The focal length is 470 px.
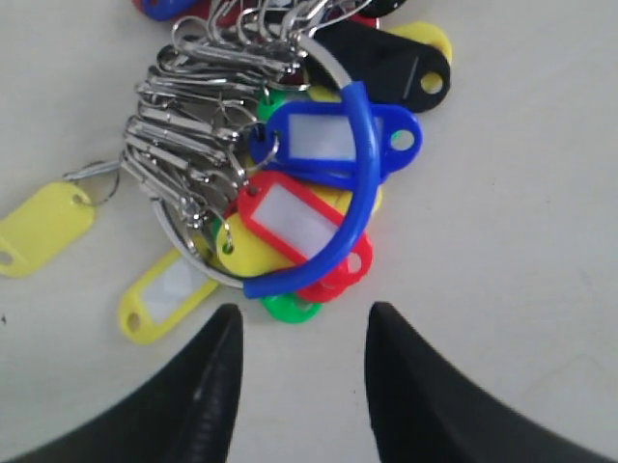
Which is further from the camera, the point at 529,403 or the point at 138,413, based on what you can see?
the point at 529,403

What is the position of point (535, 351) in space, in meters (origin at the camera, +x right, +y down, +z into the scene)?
(0.070, 0.043, 0.147)

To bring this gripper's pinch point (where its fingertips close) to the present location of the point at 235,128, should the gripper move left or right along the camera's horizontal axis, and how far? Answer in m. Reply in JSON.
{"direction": "left", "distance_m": 0.023}

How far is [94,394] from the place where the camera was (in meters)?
0.181

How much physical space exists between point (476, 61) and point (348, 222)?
0.225 ft

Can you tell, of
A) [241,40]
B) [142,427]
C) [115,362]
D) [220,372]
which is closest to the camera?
[142,427]

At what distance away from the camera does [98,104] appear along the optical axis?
0.184m

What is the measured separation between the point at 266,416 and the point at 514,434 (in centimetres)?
11.6

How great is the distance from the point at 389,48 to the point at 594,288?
9.7 centimetres

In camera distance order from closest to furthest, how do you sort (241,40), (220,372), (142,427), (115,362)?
(142,427), (220,372), (241,40), (115,362)

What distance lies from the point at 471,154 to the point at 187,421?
0.120 m

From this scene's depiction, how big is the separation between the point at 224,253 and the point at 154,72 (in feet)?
0.209

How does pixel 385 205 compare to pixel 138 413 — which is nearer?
pixel 138 413

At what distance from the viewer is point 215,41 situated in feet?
0.481

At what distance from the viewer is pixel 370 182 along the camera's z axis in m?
0.134

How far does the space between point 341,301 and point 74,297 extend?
10.3 cm

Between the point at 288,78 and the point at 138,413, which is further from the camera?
the point at 288,78

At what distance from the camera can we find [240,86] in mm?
158

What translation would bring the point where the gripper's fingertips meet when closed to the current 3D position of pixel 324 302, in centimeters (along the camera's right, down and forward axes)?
(0.6, -0.2, 3.6)

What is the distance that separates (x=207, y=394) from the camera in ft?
0.256

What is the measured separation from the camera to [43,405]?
0.186 m

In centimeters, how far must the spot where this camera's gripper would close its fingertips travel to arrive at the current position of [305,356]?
4.7

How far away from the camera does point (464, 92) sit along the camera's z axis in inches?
6.08

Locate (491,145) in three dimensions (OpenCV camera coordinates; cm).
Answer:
(5.9, -2.1, 15.2)

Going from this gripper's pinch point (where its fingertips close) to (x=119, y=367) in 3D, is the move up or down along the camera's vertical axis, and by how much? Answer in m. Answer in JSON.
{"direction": "down", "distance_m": 0.026}

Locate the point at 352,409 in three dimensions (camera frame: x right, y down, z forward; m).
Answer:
(0.015, 0.066, 0.159)

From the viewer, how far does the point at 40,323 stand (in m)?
0.187
